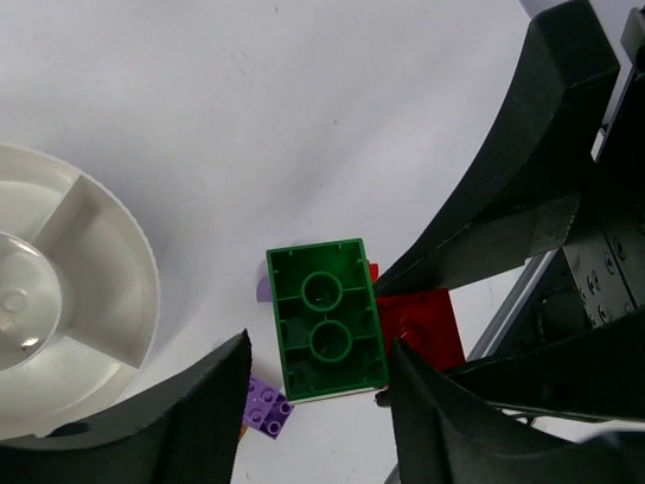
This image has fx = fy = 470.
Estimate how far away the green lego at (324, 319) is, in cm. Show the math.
Actual span: about 3.1 cm
Opposite edges: (276, 327), (375, 312)
Span in pixels = sqrt((375 - 276)^2 + (327 - 312)^2) = 100 px
Distance = focal length * actual span / span in pixels = 470 * 3.1 / 100 = 14.6 cm
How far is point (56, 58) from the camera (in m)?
0.30
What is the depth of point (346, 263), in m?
0.15
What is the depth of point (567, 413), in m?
0.10
